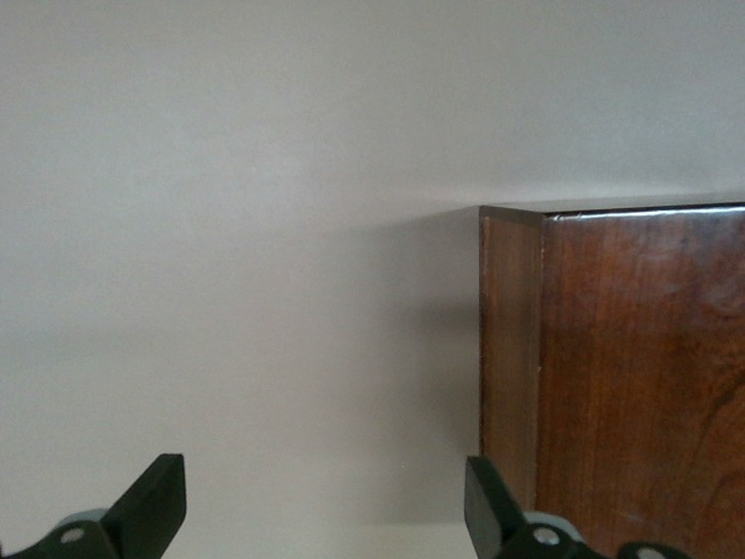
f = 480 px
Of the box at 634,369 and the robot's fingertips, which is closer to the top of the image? the box at 634,369
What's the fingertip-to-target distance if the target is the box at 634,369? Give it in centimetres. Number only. 28.6
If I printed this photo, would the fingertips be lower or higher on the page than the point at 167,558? higher
